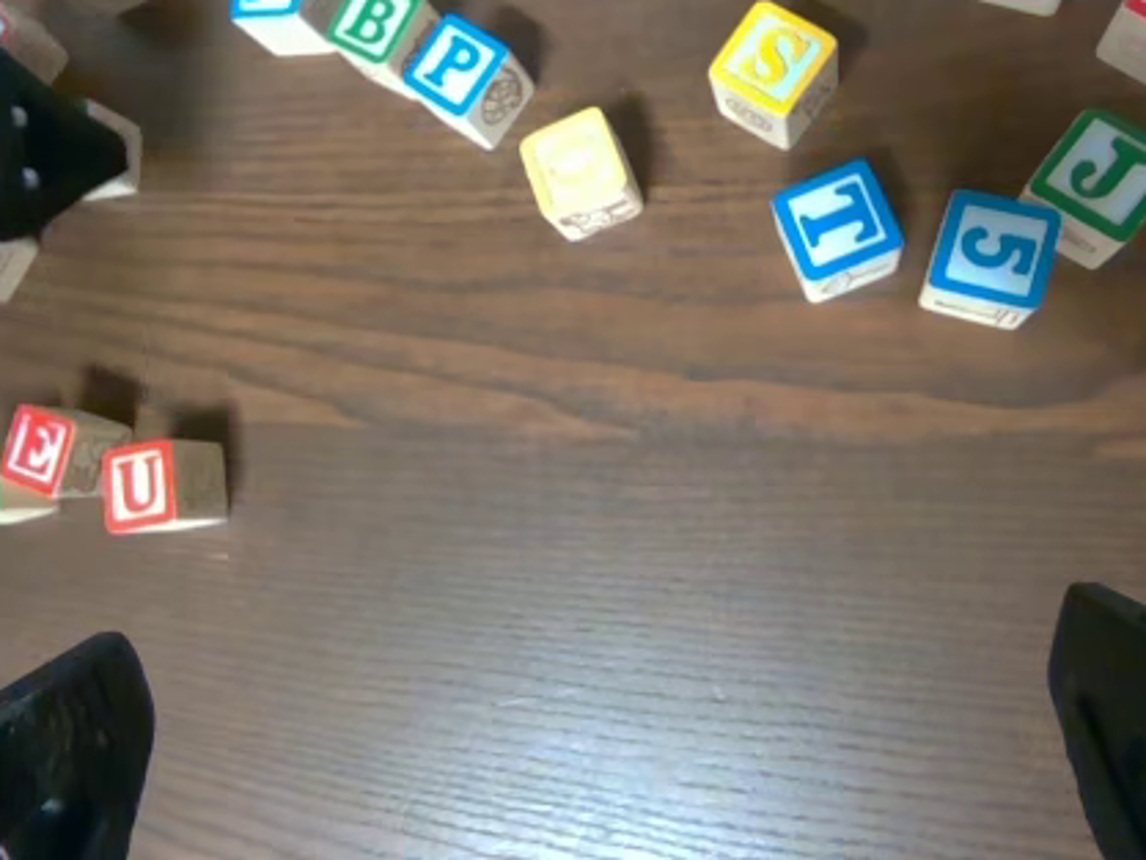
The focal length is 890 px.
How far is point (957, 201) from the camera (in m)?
0.255
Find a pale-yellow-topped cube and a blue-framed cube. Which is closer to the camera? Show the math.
Pale-yellow-topped cube: at (575, 163), depth ~ 29.0 cm
Blue-framed cube: at (839, 229), depth ~ 26.3 cm
Comparison: 26.3 < 29.0
Answer: blue-framed cube
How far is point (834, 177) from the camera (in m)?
0.266
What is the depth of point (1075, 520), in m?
0.261
